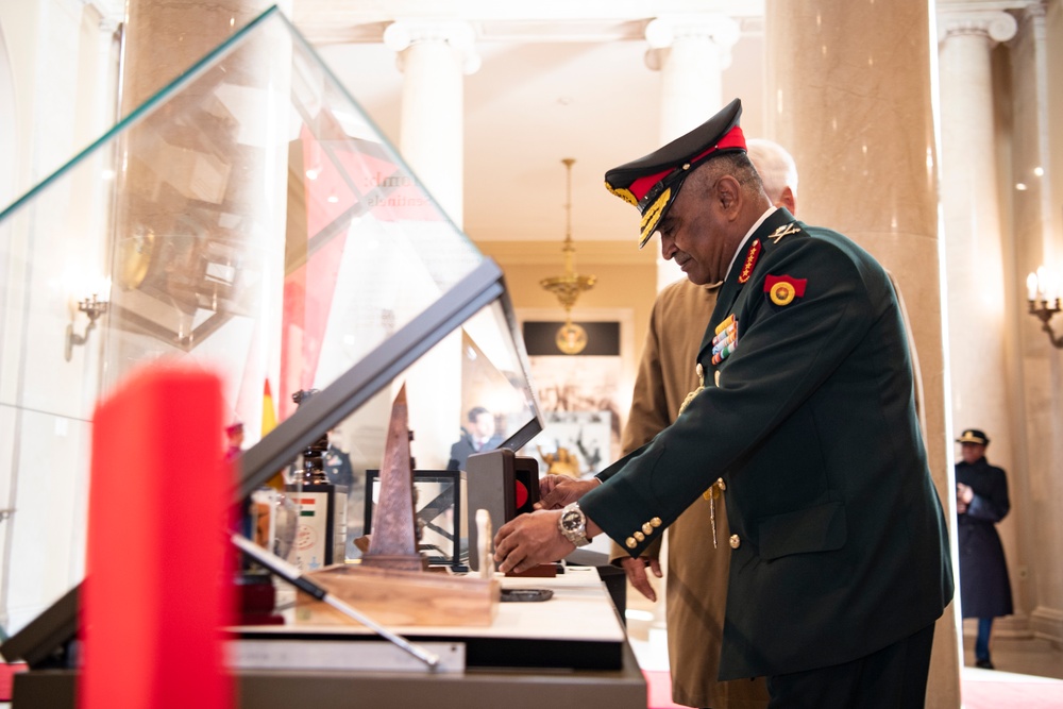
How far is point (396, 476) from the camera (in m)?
1.23
